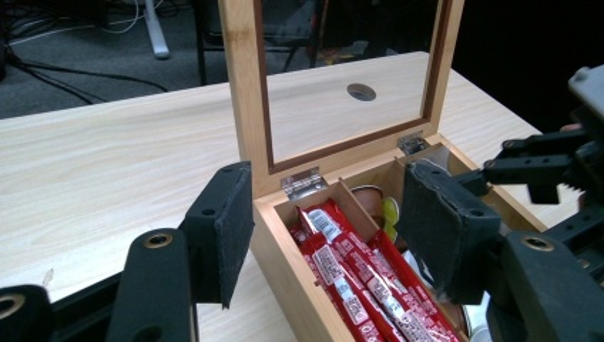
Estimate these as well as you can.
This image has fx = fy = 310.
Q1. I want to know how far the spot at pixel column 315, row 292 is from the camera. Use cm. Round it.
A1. Around 20 cm.

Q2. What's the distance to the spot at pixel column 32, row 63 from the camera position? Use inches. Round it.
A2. Around 53 in.

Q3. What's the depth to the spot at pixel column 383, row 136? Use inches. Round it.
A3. Around 12 in.

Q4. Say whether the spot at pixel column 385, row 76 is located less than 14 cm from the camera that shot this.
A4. No.

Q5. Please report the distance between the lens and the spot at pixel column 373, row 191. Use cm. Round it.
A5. Around 29 cm.

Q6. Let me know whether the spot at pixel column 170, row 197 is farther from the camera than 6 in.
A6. Yes.

